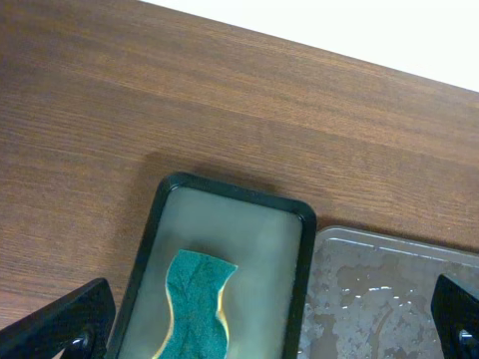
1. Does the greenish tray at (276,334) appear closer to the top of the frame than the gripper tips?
No.
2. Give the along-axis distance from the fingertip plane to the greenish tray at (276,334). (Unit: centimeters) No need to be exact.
18cm.
